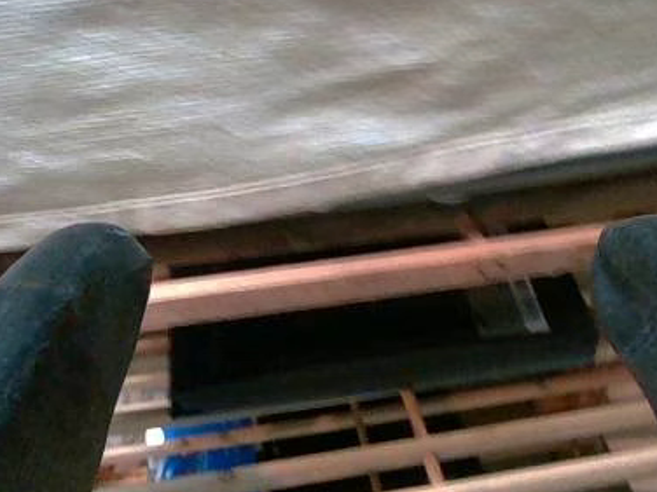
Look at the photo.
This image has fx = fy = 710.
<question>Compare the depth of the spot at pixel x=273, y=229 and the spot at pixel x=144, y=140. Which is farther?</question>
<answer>The spot at pixel x=273, y=229 is the farther one.</answer>
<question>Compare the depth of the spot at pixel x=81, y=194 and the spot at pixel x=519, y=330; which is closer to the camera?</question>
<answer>Looks like the spot at pixel x=81, y=194.</answer>
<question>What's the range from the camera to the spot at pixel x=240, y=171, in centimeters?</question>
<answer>Looks like 22.9 centimeters.</answer>
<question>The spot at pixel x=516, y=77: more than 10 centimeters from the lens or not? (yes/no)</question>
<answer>Yes.</answer>
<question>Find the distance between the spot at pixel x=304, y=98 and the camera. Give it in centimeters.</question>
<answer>Maybe 21.5 centimeters.</answer>
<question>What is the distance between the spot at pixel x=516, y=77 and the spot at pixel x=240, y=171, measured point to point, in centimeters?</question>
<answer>roughly 9.4 centimeters</answer>
